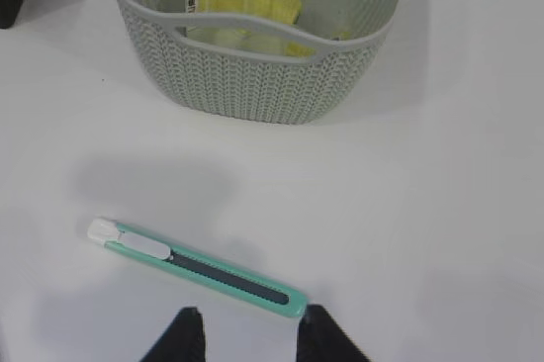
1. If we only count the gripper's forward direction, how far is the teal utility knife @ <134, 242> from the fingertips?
Approx. 14 cm.
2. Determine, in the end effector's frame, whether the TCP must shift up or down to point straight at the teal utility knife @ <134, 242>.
You'd move down.
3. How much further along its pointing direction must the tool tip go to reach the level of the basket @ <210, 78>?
About 18 cm along the axis.
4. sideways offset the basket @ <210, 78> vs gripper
Close to 2 cm left.
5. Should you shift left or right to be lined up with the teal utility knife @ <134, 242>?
Easy: left.
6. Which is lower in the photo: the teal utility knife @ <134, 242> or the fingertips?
In the photo, the fingertips appear lower than the teal utility knife @ <134, 242>.
